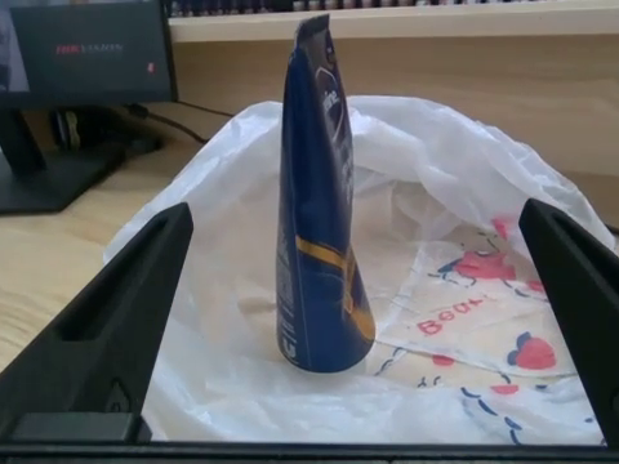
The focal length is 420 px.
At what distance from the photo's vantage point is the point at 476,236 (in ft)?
1.13

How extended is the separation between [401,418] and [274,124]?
0.18 m

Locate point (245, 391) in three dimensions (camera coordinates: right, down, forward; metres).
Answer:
(-0.029, 0.071, 0.188)

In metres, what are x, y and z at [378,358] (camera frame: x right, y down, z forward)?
(0.044, 0.082, 0.266)

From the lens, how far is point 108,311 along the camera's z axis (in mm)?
87

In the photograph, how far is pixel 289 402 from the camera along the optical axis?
18.8 centimetres

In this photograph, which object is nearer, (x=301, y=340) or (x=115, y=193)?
(x=301, y=340)

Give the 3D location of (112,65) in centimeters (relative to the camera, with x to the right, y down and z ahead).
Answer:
(-21.4, -18.1, 46.1)

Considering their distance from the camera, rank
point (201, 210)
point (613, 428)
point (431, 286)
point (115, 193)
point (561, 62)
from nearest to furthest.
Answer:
point (613, 428) → point (201, 210) → point (431, 286) → point (561, 62) → point (115, 193)

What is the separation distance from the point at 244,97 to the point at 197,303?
0.41 meters

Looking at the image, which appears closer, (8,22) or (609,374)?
(609,374)

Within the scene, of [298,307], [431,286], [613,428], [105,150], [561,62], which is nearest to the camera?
[613,428]

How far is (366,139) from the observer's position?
11.96 inches

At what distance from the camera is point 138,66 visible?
0.46 m

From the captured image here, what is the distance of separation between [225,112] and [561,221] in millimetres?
546

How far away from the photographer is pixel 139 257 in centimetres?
9.9

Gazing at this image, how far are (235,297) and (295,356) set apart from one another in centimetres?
8.5

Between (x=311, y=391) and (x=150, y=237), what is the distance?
12.6 centimetres

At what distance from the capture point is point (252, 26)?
42.4cm

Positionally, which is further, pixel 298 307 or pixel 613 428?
pixel 298 307

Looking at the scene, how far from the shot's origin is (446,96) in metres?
0.48

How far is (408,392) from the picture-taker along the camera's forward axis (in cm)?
19.8

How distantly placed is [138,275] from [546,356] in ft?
0.82
